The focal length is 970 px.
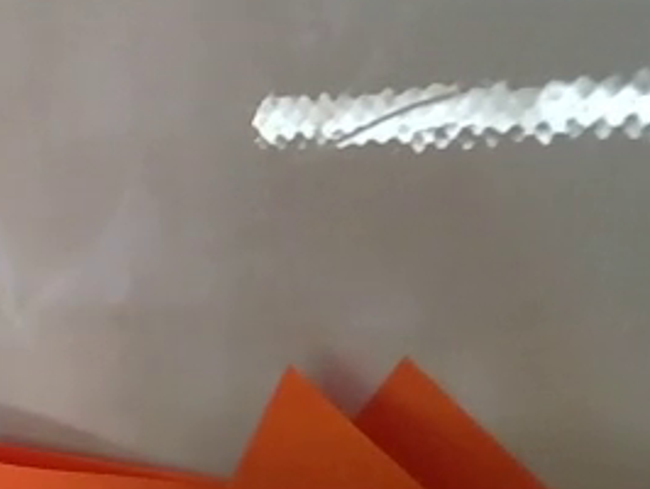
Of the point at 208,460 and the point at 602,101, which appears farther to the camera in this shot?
the point at 208,460

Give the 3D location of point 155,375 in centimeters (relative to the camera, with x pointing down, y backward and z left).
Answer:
(1.3, -9.2, 1.7)

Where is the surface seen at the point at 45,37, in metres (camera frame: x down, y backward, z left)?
(-0.020, -0.090, 0.027)

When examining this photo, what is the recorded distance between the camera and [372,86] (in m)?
0.073

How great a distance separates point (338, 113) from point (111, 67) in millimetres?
24

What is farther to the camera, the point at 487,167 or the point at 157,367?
the point at 157,367

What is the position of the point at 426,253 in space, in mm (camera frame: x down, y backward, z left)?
(1, -74, -7)

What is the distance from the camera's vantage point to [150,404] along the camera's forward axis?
3.68 inches

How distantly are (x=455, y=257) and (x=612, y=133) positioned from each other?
1.4cm

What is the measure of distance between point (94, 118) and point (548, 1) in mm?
43

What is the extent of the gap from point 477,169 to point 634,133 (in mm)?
11

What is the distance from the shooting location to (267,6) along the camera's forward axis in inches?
3.01

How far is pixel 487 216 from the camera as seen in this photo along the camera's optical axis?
71mm

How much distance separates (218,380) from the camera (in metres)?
0.088

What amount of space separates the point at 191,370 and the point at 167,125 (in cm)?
2.3

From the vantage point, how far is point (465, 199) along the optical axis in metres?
0.071

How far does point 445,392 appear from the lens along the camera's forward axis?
0.248 ft

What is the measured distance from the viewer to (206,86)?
8.1 centimetres

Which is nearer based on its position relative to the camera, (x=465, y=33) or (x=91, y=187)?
(x=465, y=33)

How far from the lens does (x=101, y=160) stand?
0.090 meters
